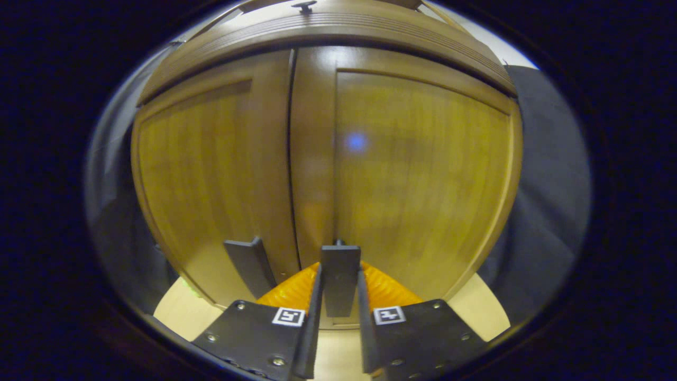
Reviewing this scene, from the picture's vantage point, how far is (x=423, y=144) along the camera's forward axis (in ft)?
0.393

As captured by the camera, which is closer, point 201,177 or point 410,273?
point 201,177

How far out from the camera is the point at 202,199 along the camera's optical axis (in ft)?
0.434

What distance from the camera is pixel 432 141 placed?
11.8cm

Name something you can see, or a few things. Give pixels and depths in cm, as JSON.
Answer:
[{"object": "dark flat door handle", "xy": [340, 264], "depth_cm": 12.2}]

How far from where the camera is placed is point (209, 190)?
0.129 m

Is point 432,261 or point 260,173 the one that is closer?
point 260,173

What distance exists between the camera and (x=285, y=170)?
12.0 cm

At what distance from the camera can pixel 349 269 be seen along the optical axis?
12.3 centimetres

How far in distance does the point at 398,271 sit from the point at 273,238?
14.8cm

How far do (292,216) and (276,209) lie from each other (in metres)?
0.015

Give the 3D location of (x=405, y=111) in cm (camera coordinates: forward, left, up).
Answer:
(11.0, -5.1, 7.3)

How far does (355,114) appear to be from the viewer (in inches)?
4.41

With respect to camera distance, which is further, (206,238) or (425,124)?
(206,238)

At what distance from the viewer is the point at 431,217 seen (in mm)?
148

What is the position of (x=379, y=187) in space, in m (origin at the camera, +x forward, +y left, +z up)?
(0.140, -0.034, 0.006)

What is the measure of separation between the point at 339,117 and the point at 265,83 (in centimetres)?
6.6

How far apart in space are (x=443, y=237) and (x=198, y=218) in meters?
0.275
